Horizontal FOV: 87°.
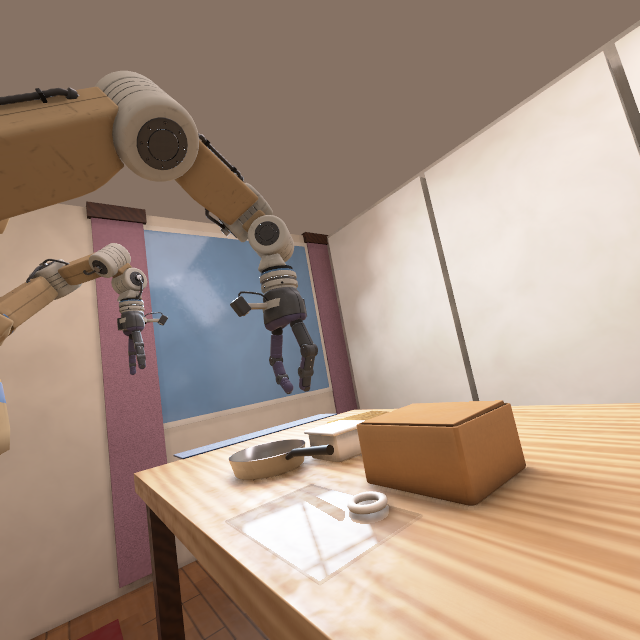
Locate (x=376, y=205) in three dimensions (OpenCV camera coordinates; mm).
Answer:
(435, -882, 2583)

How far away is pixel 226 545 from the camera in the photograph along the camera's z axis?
53.1 cm

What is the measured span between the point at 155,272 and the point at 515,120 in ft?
7.73

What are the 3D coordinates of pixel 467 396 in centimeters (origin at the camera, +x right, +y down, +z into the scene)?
(91.1, 47.2, 207.1)

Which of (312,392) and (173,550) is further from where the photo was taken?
(312,392)

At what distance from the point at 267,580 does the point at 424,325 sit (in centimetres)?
204.9

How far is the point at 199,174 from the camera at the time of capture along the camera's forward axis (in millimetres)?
440

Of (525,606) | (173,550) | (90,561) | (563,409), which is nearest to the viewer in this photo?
(525,606)

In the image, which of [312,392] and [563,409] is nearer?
[563,409]

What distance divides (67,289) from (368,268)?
2.09 meters

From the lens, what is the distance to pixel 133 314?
0.88 meters

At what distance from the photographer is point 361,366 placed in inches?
110.05

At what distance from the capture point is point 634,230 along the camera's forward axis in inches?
56.62

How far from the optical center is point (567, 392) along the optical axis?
1657 mm

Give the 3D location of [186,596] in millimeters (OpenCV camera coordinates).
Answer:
(-687, 1423, 1725)

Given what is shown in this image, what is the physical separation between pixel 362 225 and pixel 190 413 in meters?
1.90

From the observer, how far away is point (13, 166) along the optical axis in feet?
1.01

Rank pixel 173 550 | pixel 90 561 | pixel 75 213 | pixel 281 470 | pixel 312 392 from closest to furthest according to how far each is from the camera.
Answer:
1. pixel 281 470
2. pixel 173 550
3. pixel 90 561
4. pixel 75 213
5. pixel 312 392

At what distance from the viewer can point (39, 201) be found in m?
0.34

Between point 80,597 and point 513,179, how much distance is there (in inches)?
124.71

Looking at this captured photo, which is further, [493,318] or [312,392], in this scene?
[312,392]

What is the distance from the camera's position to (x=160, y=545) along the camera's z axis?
1.13 meters

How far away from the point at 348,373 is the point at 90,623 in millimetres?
2257
